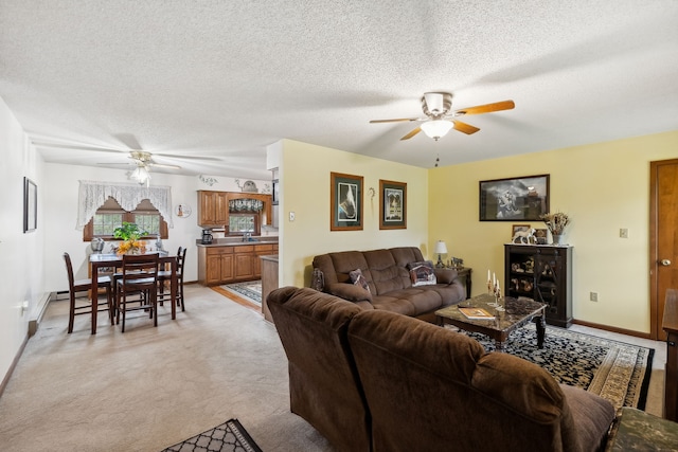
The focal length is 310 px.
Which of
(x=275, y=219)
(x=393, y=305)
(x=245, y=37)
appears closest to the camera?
(x=245, y=37)

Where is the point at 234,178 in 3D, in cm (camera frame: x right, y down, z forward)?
(-240, -110, 713)

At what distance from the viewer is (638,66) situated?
201 cm

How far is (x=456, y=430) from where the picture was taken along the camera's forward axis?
1.09 metres

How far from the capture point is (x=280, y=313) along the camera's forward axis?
73.0 inches

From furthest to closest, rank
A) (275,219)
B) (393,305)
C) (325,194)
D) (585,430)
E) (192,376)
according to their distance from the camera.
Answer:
(275,219), (325,194), (393,305), (192,376), (585,430)

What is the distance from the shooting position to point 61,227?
211 inches

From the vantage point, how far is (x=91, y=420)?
212cm

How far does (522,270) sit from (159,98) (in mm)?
4744

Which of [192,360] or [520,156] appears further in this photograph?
[520,156]

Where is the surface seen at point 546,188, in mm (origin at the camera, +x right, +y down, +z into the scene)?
(2903, -520, 4348)

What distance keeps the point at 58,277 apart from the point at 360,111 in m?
5.92

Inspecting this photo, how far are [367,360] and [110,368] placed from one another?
2768 mm

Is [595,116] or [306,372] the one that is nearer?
[306,372]

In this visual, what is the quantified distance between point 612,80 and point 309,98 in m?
2.23

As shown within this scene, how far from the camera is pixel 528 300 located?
3451mm

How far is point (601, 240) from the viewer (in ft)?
12.9

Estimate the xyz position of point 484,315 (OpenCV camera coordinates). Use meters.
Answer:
(1.32, 0.82, 2.82)

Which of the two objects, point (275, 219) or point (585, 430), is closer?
point (585, 430)

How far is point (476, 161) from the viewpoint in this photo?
5.07 meters

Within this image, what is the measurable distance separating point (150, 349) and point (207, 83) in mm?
2751

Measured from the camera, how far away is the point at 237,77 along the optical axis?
7.19ft

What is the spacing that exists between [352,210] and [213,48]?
295 cm
